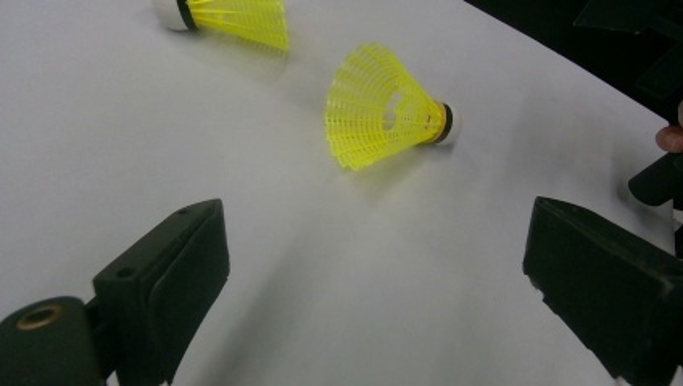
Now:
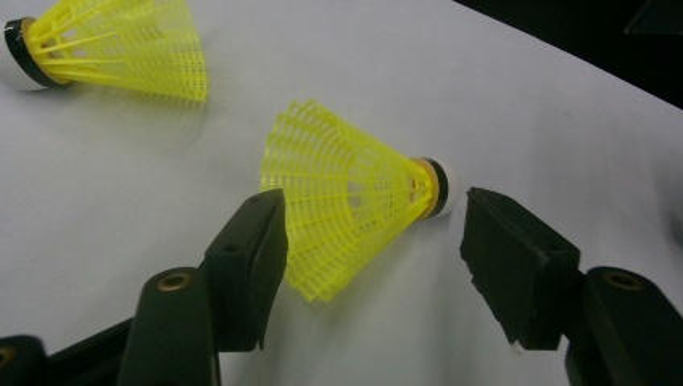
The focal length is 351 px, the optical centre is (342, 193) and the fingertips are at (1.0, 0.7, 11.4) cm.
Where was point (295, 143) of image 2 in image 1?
[353, 78]
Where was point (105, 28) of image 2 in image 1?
out of view
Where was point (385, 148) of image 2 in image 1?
[414, 86]
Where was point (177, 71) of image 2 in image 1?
[277, 24]
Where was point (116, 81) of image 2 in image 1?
[232, 27]
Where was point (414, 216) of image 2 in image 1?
[423, 138]
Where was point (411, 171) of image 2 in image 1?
[430, 109]
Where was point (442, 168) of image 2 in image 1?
[451, 111]
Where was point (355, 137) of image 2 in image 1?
[396, 77]
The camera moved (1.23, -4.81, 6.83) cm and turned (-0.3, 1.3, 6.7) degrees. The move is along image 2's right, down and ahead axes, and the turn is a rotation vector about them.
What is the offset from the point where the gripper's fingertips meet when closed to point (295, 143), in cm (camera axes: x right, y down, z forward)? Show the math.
Same point in image 1: (353, 78)
Lens distortion: small
Without the rotation = (353, 78) rotated by (0.3, -1.3, -6.7) degrees = (331, 76)
Disparity in y = 76 - 143 = -67 px
Pixels from centre = 76 - 193 = -117 px
Depth = (focal length * move down - pixels from centre * move ahead) / disparity = (351 * (-4.81) - (-117) * 6.83) / (-67) = (-1688.31 - (-799.11)) / (-67) = -889.2 / (-67) = 13.3 cm
Right of the camera = (x - centre x) * depth / focal length = (295 - 342) * 13.3 / 351 = -1.8 cm
Down from the camera = (y - centre y) * depth / focal length = (143 - 193) * 13.3 / 351 = -1.9 cm
From the fingertips = (right, down, depth) - fingertips = (-1.8, -1.9, 13.3) - (1.0, 0.7, 11.4) = (-2.8, -2.6, 1.9) cm
Would closing now pinch that exact spot? no
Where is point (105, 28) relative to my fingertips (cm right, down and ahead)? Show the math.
Same point in image 1: out of view, so can't triangulate
Depth by eye: about 13.6 cm
Right of the camera: about -9.3 cm
Down from the camera: about -6.5 cm
From the fingertips = (right, down, depth) - fingertips = (-9.3, -6.5, 13.6) - (1.0, 0.7, 11.4) = (-10.3, -7.2, 2.2) cm
Would closing now pinch that exact spot? no
